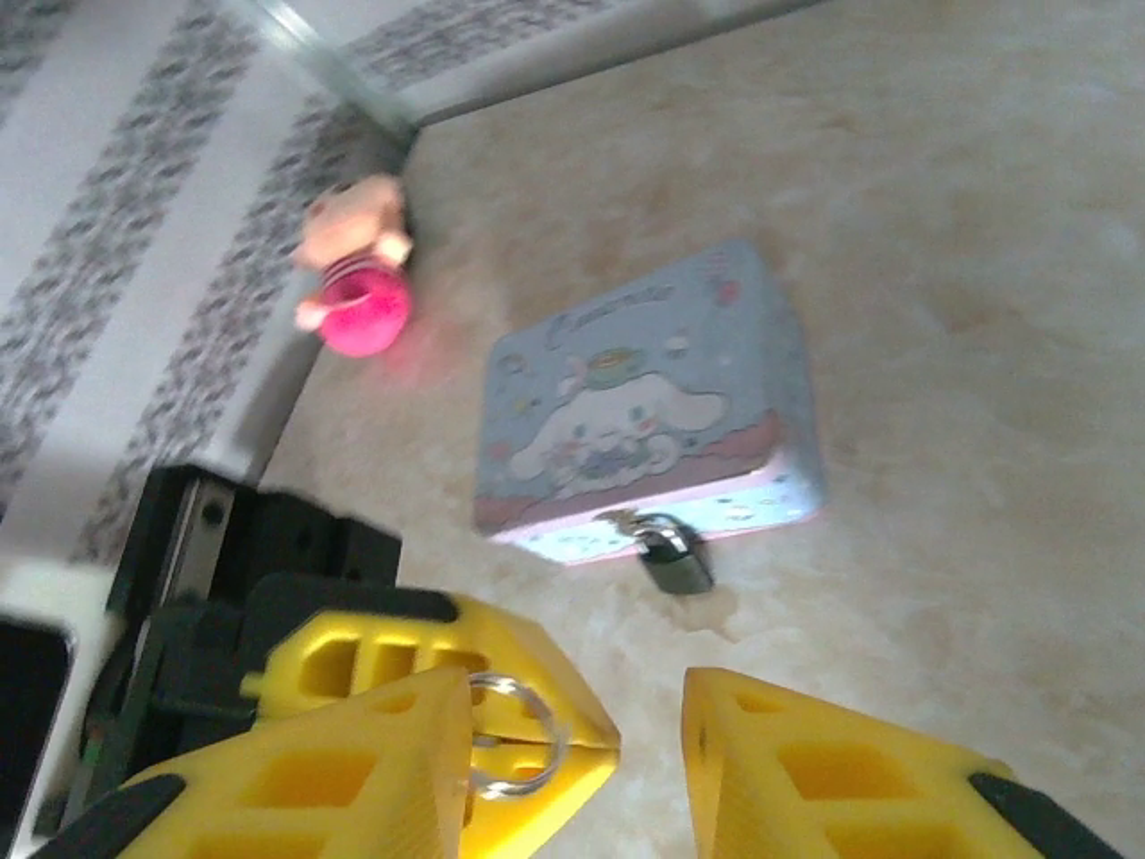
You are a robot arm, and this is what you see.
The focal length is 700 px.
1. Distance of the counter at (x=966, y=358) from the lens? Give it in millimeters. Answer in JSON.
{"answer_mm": 333}
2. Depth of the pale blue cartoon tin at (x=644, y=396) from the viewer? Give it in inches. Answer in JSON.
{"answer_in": 13.6}
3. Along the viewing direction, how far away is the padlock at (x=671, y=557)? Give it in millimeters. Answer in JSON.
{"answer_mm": 353}
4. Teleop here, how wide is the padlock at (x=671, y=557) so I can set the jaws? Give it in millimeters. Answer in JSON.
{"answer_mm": 32}
